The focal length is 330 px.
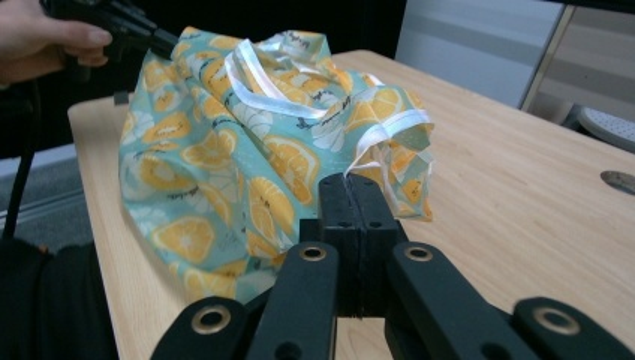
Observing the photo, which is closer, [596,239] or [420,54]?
[596,239]

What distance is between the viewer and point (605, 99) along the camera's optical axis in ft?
3.774

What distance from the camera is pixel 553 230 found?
0.310 m

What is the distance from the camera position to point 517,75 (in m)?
1.329

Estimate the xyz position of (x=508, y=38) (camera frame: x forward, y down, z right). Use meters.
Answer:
(1.306, -0.577, 0.779)

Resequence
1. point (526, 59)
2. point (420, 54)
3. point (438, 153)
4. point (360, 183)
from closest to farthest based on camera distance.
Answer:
point (360, 183) < point (438, 153) < point (526, 59) < point (420, 54)

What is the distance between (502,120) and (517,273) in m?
0.301

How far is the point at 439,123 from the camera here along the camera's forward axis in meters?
0.477

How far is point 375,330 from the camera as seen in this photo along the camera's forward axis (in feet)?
0.737

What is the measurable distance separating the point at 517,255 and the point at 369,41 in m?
1.487

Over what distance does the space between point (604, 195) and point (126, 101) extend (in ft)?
2.117

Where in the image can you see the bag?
[238, 141]

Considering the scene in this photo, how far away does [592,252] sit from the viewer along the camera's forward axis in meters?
0.289

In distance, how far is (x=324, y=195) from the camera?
0.321ft

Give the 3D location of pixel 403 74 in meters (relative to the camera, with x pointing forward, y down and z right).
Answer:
(0.638, -0.210, 0.172)

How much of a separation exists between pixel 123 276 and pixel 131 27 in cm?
25.4

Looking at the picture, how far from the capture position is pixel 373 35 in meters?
1.564

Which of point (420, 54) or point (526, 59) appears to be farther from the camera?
point (420, 54)

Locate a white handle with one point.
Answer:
(382, 135)
